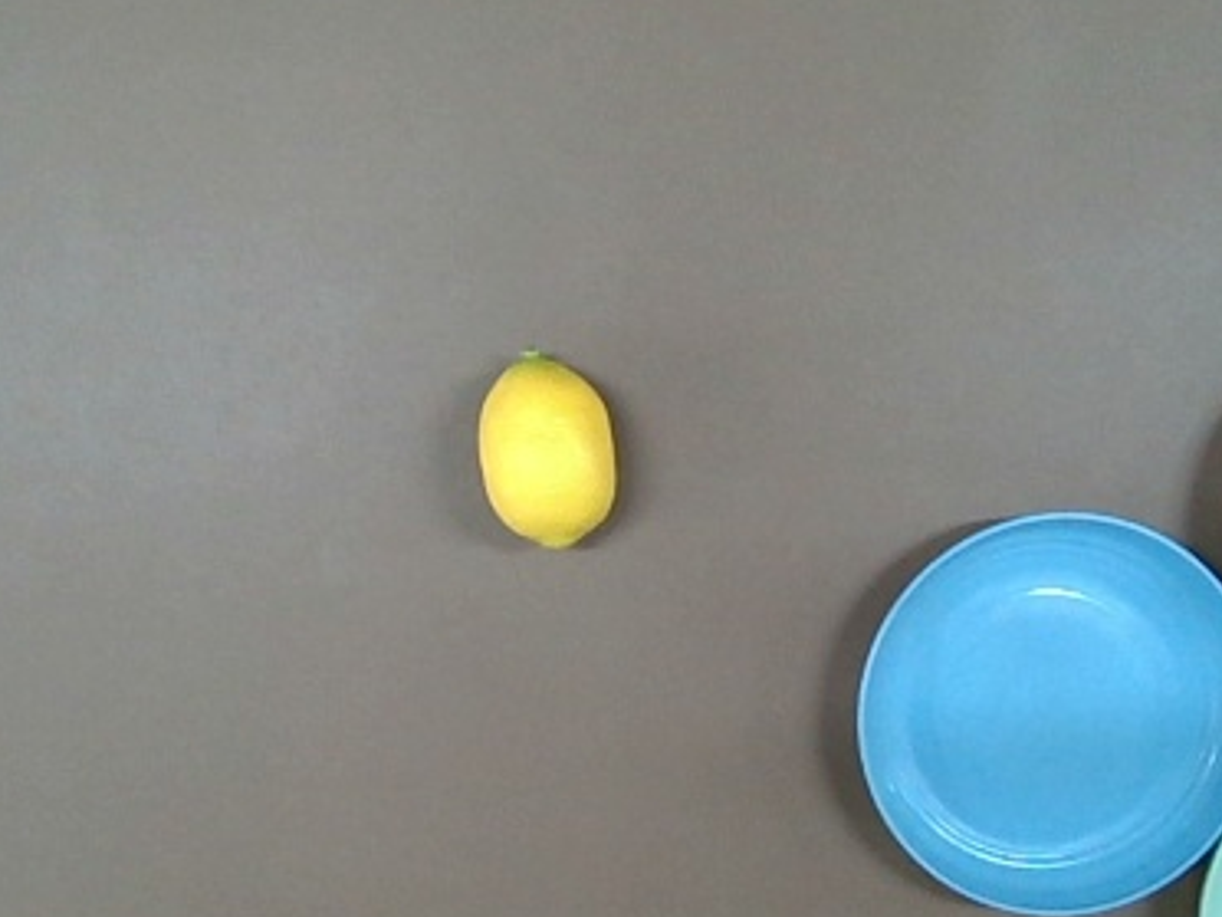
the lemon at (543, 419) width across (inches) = 2.4
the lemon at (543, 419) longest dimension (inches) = 3.5
